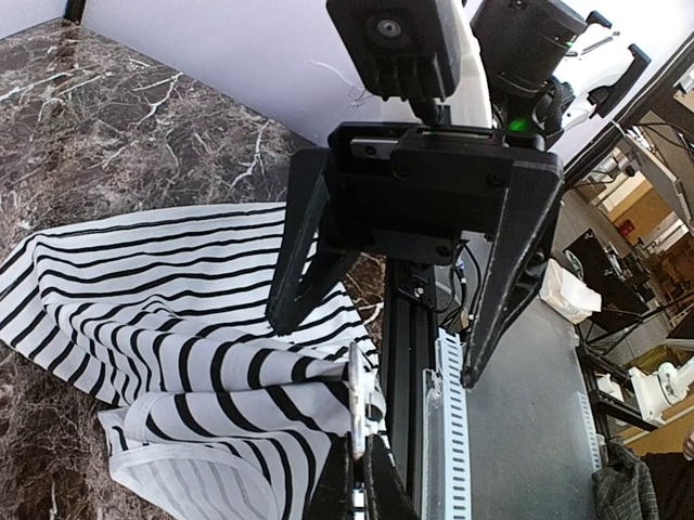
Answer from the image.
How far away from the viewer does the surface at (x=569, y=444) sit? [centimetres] 47.4 cm.
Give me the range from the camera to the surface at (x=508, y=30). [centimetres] 15.4 cm.
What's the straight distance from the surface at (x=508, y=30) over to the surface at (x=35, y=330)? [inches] 14.3 in.
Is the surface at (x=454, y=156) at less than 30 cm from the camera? Yes.
